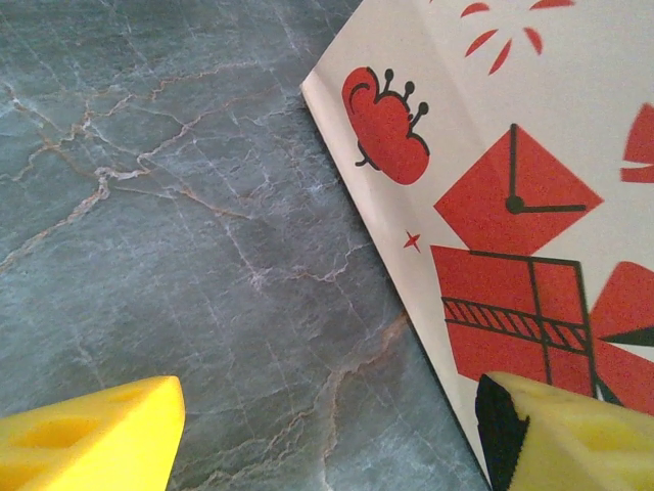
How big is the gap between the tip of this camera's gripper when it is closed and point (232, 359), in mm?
38

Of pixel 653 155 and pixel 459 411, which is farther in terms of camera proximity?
pixel 459 411

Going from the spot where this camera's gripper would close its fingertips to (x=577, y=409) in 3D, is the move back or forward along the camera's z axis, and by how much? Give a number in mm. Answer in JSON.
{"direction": "back", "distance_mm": 23}

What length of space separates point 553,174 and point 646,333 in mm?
40

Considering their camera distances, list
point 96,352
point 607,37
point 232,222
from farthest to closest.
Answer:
point 232,222, point 96,352, point 607,37

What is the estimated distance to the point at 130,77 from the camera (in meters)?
0.126

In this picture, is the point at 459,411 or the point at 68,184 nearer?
the point at 68,184

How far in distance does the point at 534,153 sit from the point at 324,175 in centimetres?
7.4

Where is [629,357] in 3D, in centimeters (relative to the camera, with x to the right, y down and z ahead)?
(7.0, 2.5, 9.0)

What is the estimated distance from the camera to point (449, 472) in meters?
0.140

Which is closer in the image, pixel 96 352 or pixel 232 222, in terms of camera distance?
pixel 96 352

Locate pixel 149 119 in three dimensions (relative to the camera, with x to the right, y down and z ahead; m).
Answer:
(-0.054, -0.040, 0.126)

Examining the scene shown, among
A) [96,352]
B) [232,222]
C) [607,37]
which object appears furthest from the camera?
[232,222]

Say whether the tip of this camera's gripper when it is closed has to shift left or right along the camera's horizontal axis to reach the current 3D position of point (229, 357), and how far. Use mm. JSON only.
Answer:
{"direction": "left", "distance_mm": 29}

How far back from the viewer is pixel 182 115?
0.428ft

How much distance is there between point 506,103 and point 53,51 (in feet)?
0.419

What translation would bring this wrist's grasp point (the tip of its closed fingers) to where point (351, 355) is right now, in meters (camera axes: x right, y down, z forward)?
(0.009, 0.002, 0.041)

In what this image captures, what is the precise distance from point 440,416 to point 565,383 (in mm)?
51

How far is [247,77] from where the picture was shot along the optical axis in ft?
0.471

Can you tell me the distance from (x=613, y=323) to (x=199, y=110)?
0.430ft

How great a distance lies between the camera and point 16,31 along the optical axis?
116 mm

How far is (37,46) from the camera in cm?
11.7

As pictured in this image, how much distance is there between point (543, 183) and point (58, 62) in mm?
138

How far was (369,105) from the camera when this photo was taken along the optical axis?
123mm

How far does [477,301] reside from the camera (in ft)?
0.387

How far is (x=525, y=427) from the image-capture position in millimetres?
71

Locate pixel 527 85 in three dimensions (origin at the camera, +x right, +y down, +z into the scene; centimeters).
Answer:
(4.5, -3.5, 8.8)
